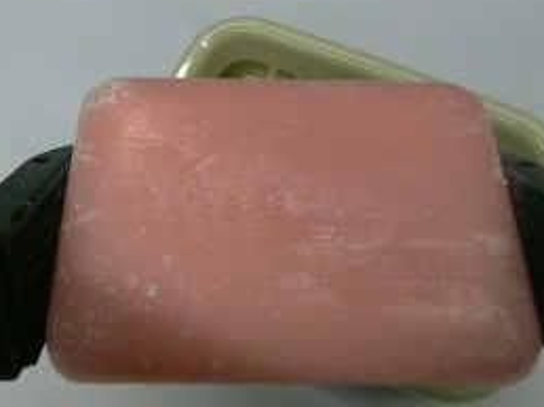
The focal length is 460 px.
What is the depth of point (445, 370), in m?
0.064
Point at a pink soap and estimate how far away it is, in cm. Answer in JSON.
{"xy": [289, 247], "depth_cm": 6.8}
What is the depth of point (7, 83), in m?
0.201
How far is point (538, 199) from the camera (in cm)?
7.5
